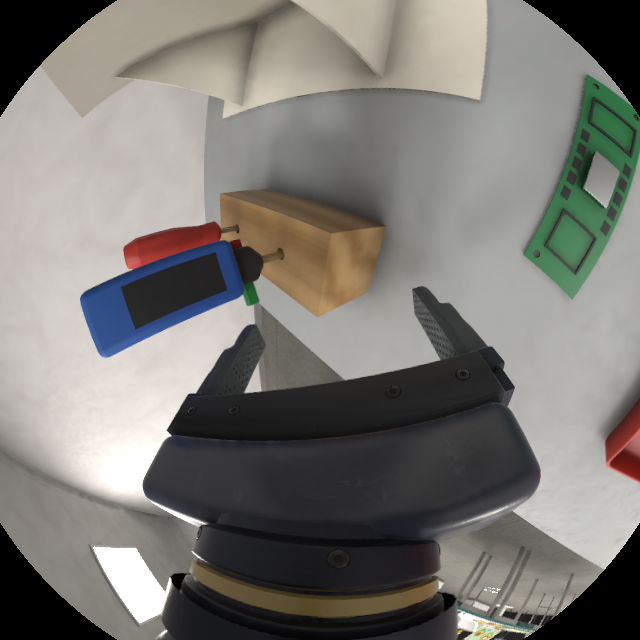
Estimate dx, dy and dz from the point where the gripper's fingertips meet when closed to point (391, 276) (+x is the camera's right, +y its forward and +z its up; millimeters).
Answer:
(55, 42, 39)

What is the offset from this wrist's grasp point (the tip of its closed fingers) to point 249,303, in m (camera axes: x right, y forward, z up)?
(-0.063, 0.011, 0.012)

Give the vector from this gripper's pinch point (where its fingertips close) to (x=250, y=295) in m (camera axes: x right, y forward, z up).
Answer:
(-0.062, 0.011, 0.018)

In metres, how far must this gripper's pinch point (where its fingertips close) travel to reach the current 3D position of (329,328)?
0.14

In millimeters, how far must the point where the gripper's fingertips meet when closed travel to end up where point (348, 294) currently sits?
51

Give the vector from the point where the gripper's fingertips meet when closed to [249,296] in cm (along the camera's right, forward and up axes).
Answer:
(-6.3, 1.1, 1.7)

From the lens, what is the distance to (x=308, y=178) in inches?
8.58

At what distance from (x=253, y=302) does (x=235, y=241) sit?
4.9cm

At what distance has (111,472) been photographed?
5.555ft

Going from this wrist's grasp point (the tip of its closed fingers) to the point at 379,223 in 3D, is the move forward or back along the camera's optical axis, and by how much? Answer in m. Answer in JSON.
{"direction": "forward", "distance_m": 0.028}

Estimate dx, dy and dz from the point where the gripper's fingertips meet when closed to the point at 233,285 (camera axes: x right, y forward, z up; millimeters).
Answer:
(-66, -15, 22)

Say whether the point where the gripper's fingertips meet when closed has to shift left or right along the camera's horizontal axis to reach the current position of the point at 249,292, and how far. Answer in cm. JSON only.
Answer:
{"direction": "left", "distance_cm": 6.3}

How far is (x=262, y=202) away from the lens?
0.645 feet

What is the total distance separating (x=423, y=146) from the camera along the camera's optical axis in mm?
125

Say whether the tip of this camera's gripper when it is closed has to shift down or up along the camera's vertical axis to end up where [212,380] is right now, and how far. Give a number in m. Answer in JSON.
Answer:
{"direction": "down", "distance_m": 0.033}

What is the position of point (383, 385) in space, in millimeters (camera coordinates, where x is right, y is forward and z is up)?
(18, 61, -19)

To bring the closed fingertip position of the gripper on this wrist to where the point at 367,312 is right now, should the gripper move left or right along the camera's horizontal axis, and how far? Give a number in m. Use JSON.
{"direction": "right", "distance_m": 0.040}

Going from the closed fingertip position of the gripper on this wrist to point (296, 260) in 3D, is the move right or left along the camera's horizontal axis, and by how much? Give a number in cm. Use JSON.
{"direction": "left", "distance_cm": 2.8}
